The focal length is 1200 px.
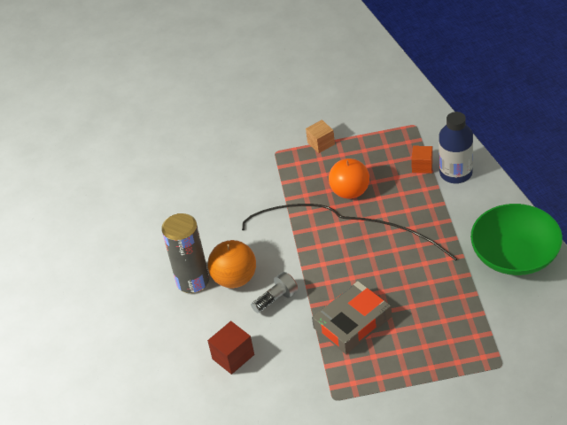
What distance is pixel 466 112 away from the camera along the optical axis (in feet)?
10.35

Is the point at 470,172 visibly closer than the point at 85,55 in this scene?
Yes

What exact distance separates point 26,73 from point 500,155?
1.29 metres

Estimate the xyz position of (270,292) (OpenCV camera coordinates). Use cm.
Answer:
(-1.9, 12.1, 180.8)

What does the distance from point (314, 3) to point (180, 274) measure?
0.73 m

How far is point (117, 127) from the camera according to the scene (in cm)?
213.7

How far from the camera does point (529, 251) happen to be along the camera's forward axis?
1841mm

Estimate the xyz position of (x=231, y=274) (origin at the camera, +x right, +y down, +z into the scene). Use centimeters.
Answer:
(-7.8, 9.4, 181.2)

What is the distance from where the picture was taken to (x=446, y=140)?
1.90 metres

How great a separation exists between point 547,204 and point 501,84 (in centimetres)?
44.6

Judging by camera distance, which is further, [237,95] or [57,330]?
[237,95]

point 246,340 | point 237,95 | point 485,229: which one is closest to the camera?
point 246,340

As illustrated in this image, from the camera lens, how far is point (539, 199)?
2.92 meters

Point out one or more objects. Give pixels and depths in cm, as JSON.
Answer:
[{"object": "block", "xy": [230, 347], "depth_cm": 172.3}]

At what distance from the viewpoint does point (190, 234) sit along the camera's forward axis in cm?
176.6

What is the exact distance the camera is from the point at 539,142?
305.1 centimetres

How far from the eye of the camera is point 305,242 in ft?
6.25

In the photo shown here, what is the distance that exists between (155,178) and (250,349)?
16.60 inches
